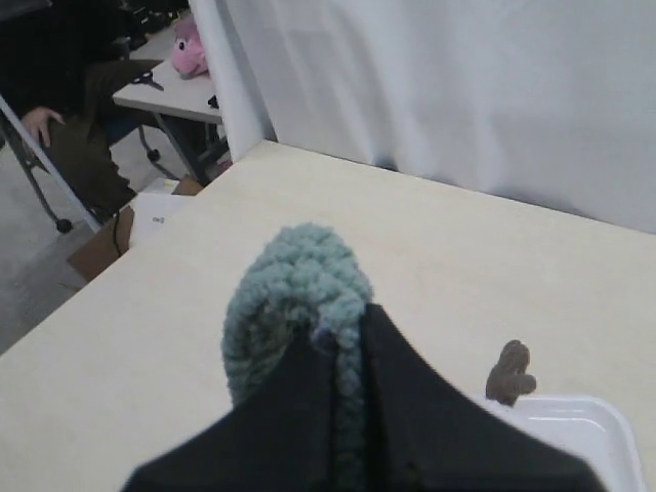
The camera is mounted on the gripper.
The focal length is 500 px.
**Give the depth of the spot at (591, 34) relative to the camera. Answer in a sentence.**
It's 45.6 cm away.

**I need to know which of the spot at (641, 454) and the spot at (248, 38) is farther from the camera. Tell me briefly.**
The spot at (248, 38), I'd say.

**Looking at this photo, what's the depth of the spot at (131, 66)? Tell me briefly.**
Approximately 166.5 cm.

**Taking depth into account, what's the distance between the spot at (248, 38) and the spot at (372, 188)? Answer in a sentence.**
They're about 28.5 cm apart.

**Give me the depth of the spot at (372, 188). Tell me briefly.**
73.8 cm, roughly.

